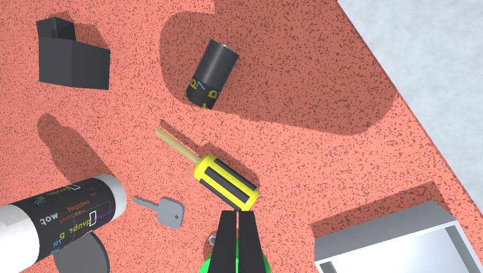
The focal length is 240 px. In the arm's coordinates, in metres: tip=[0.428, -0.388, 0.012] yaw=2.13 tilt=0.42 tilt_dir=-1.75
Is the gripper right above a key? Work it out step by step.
Key: pixel (166, 211)
Spot straight below the gripper: (273, 169)
Offset right in the picture ~ -0.106 m
Offset up in the picture ~ -0.052 m
Picture right, in the arm's axes = (cos(yaw), sin(yaw)) = (cos(2.13), sin(2.13)) = (-0.531, 0.848)
Picture up, in the arm's axes = (-sin(yaw), cos(yaw)) = (-0.848, -0.531)
Move = offset right * picture right + offset up * picture up = -0.106 * (-0.531, 0.848) + (-0.052) * (-0.848, -0.531) = (0.100, -0.062) m
Target = tip + move = (0.428, -0.388) + (0.100, -0.062) = (0.528, -0.450) m
Length of the move = sqrt(0.100**2 + (-0.062)**2) = 0.118 m
Lined up (within 0.02 m)? 0.118 >= 0.02, so no
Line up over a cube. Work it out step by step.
Cube: pixel (73, 63)
Spot straight below the gripper: (273, 169)
Offset right in the picture ~ -0.171 m
Offset up in the picture ~ 0.087 m
Picture right, in the arm's axes = (cos(yaw), sin(yaw)) = (cos(2.13), sin(2.13)) = (-0.531, 0.848)
Picture up, in the arm's axes = (-sin(yaw), cos(yaw)) = (-0.848, -0.531)
Move = offset right * picture right + offset up * picture up = -0.171 * (-0.531, 0.848) + 0.087 * (-0.848, -0.531) = (0.017, -0.191) m
Target = tip + move = (0.428, -0.388) + (0.017, -0.191) = (0.445, -0.579) m
Length of the move = sqrt(0.017**2 + (-0.191)**2) = 0.192 m
Lined up before the move (within 0.02 m)? 0.192 >= 0.02, so no
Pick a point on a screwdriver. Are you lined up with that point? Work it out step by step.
Screwdriver: pixel (217, 176)
Spot straight below the gripper: (273, 169)
Offset right in the picture ~ -0.041 m
Offset up in the picture ~ -0.003 m
Picture right, in the arm's axes = (cos(yaw), sin(yaw)) = (cos(2.13), sin(2.13)) = (-0.531, 0.848)
Picture up, in the arm's axes = (-sin(yaw), cos(yaw)) = (-0.848, -0.531)
Move = offset right * picture right + offset up * picture up = -0.041 * (-0.531, 0.848) + (-0.003) * (-0.848, -0.531) = (0.024, -0.033) m
Target = tip + move = (0.428, -0.388) + (0.024, -0.033) = (0.452, -0.421) m
Length of the move = sqrt(0.024**2 + (-0.033)**2) = 0.041 m
Lined up (within 0.02 m)? 0.041 >= 0.02, so no
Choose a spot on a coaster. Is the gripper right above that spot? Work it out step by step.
Coaster: pixel (83, 256)
Spot straight below the gripper: (273, 169)
Offset right in the picture ~ -0.221 m
Offset up in the picture ~ -0.127 m
Picture right, in the arm's axes = (cos(yaw), sin(yaw)) = (cos(2.13), sin(2.13)) = (-0.531, 0.848)
Picture up, in the arm's axes = (-sin(yaw), cos(yaw)) = (-0.848, -0.531)
Move = offset right * picture right + offset up * picture up = -0.221 * (-0.531, 0.848) + (-0.127) * (-0.848, -0.531) = (0.225, -0.120) m
Target = tip + move = (0.428, -0.388) + (0.225, -0.120) = (0.653, -0.508) m
Length of the move = sqrt(0.225**2 + (-0.120)**2) = 0.255 m
Lined up (within 0.02 m)? 0.255 >= 0.02, so no
